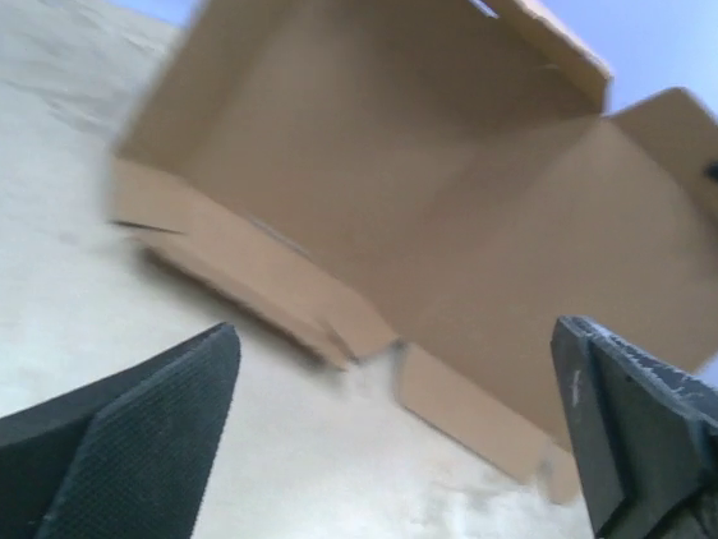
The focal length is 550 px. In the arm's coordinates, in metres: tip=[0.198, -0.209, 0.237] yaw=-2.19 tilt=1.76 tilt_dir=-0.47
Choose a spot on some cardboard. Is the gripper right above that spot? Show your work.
Cardboard: at (378, 169)
Where the gripper would land: below the picture
Error right in the picture ≈ 0.039 m
Error up in the picture ≈ 0.299 m
Picture right, in the arm's axes = (cos(yaw), sin(yaw)) = (cos(-2.19), sin(-2.19)) = (-0.580, -0.814)
Picture up, in the arm's axes = (-sin(yaw), cos(yaw)) = (0.814, -0.580)
Move = error right × picture right + error up × picture up = 0.039 × (-0.580, -0.814) + 0.299 × (0.814, -0.580) = (0.221, -0.205) m
Goal = tip + move = (0.198, -0.209) + (0.221, -0.205) = (0.419, -0.414) m
Length of the move = √(0.221² + (-0.205)²) = 0.301 m
Lined up (within 0.02 m)? 0.301 ≥ 0.02, so no
